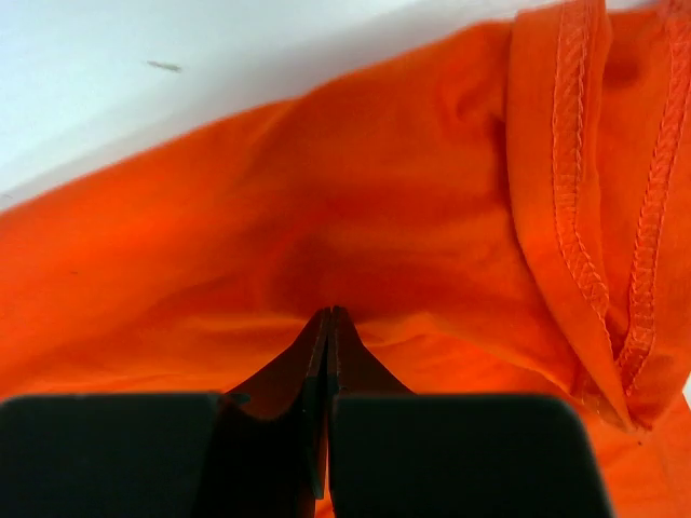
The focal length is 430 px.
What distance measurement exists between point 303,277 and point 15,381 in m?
0.141

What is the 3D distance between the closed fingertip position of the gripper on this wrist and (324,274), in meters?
0.016

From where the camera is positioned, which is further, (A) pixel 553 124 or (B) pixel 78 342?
(B) pixel 78 342

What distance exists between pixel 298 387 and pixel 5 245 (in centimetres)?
15.2

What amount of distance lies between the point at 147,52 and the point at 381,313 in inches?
4.69

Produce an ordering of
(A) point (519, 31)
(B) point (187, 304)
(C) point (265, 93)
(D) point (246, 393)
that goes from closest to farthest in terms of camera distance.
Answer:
(D) point (246, 393), (A) point (519, 31), (C) point (265, 93), (B) point (187, 304)

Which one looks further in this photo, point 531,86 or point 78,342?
point 78,342

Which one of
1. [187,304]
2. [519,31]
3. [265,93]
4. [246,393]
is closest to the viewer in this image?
[246,393]

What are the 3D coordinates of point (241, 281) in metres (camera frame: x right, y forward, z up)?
(-0.040, 0.161, -0.007)

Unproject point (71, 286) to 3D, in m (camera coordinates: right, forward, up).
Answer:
(-0.109, 0.167, -0.010)

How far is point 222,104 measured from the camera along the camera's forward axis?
145mm

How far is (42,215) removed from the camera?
160 mm

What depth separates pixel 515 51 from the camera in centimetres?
12.3

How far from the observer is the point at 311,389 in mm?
80

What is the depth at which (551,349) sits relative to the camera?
0.499 feet

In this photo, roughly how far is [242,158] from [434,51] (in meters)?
0.070

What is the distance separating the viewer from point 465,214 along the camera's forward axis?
5.56 inches

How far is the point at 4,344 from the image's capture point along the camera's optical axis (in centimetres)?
17.8

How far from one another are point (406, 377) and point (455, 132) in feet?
0.308

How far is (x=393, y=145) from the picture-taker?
0.441 ft

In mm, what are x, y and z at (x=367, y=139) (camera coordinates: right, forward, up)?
(6, 135, 39)

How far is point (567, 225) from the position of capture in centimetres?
13.4

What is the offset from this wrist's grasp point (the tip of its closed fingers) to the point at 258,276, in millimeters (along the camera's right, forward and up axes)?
(-28, 11, 14)

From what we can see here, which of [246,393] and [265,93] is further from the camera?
[265,93]

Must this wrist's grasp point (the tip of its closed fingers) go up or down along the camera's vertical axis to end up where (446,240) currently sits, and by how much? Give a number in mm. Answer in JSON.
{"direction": "up", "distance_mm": 27}

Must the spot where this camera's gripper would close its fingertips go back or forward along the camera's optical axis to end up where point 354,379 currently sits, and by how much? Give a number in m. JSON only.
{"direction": "back", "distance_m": 0.065}
